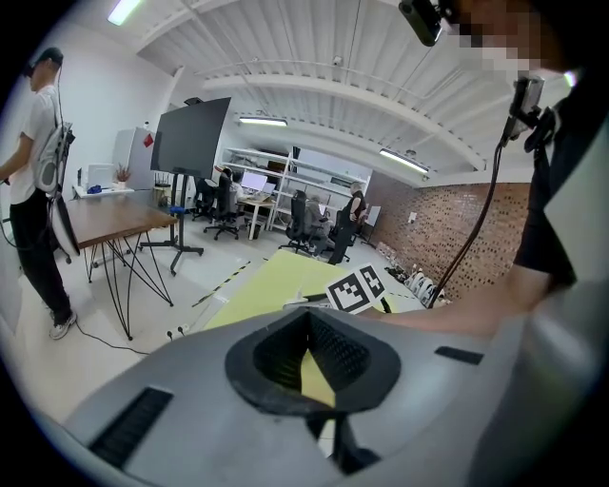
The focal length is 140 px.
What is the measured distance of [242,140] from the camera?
12.112 feet

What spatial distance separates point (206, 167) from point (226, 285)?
44.56 inches

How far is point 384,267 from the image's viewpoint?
10.933ft

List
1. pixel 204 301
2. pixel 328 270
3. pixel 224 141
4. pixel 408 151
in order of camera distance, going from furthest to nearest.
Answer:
pixel 224 141, pixel 408 151, pixel 204 301, pixel 328 270

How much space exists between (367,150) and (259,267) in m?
3.61

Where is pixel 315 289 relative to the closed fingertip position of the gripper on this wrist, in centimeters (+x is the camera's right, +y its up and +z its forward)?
(3.1, -13.2, 40.2)

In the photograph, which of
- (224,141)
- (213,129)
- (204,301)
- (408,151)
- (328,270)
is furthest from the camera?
(224,141)

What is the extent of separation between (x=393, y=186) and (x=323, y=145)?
3431 mm

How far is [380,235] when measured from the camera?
5.05 metres

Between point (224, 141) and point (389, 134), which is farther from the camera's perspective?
point (224, 141)

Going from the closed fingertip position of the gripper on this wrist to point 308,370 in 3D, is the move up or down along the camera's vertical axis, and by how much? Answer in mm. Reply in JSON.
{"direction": "down", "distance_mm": 212}

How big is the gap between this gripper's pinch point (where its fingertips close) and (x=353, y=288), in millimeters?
124

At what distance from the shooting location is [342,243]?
232.8 centimetres

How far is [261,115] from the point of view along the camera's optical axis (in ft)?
9.50

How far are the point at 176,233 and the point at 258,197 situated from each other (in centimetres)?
160.6

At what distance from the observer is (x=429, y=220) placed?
9.169 feet

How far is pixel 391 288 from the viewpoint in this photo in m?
2.34

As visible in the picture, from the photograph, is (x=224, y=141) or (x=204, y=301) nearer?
(x=204, y=301)

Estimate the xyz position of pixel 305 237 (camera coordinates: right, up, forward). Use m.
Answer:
(0.018, 0.038, 2.424)

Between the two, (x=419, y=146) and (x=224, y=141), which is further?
(x=224, y=141)

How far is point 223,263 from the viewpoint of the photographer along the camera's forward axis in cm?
166.4

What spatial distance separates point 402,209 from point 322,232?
3.27 m

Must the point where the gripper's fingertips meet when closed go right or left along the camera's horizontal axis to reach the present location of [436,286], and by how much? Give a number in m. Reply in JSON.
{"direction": "right", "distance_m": 2.338}

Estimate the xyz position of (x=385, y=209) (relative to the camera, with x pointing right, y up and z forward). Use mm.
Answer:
(3171, 1170, 5148)

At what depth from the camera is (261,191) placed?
290.8 cm

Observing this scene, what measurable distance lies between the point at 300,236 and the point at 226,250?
3.828 ft

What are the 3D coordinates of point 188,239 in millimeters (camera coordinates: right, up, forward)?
(-1801, 4, 1884)
